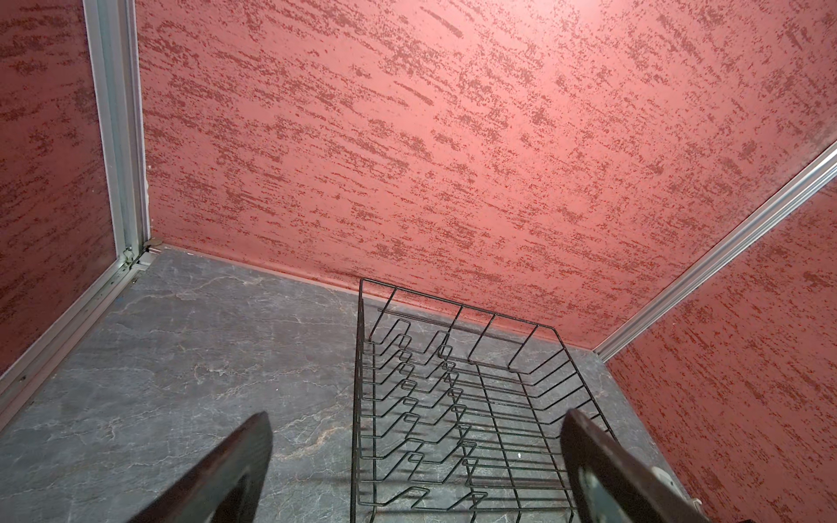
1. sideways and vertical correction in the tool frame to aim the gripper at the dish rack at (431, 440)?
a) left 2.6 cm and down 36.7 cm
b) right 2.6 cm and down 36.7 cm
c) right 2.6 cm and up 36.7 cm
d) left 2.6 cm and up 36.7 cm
b
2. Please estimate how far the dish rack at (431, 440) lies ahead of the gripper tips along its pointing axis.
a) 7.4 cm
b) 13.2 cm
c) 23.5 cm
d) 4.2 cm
c
